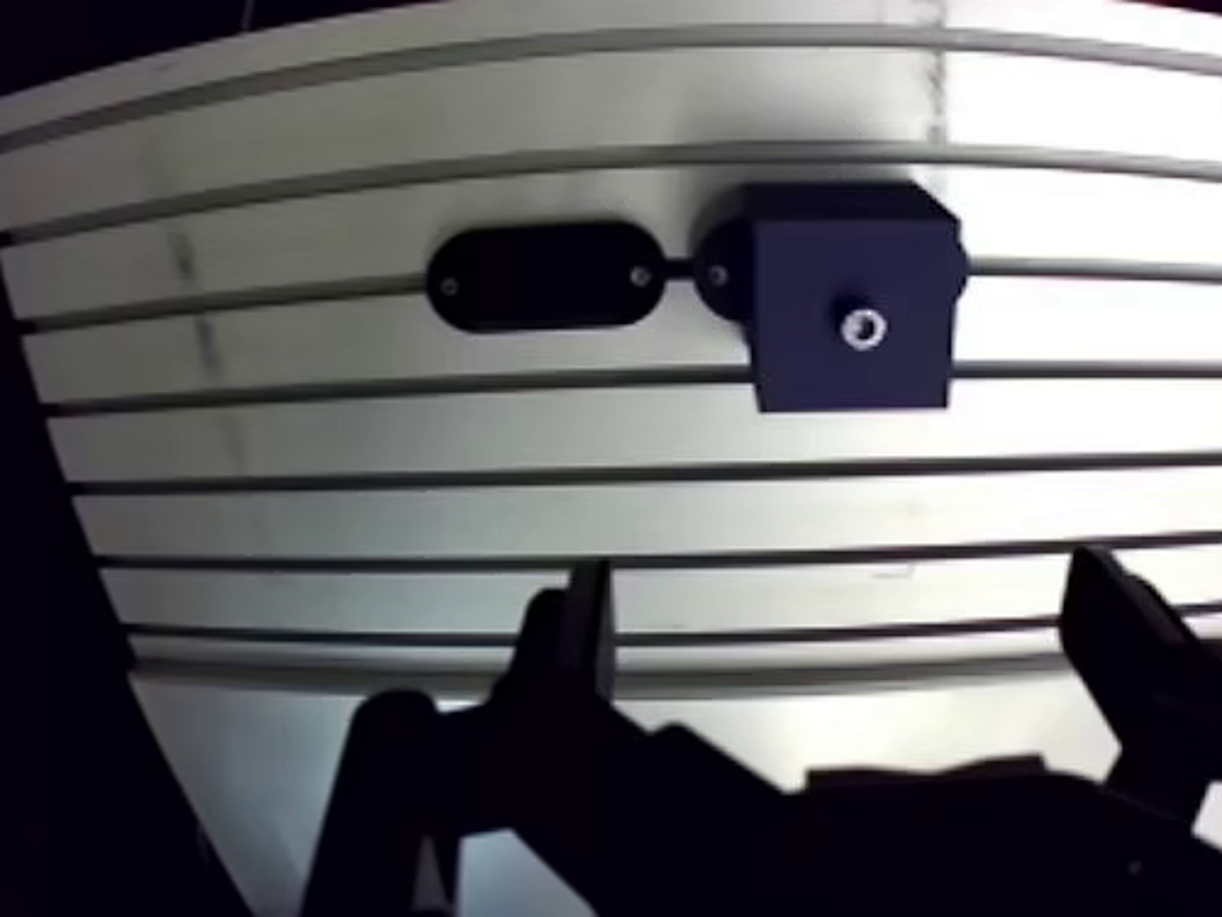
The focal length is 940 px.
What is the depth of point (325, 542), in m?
0.469
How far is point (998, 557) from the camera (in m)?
0.466
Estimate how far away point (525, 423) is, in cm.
43.4
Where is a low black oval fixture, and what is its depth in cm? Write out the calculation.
Pixel: (542, 276)
Opposite edges: (425, 282), (673, 270)
Span in pixels = √((673 - 425)² + (282 - 270)²) = 248 px
True span ≈ 10.7 cm
Distance from the camera = focal length × true span / span in pixels = 940 × 10.7 / 248 = 40.6 cm
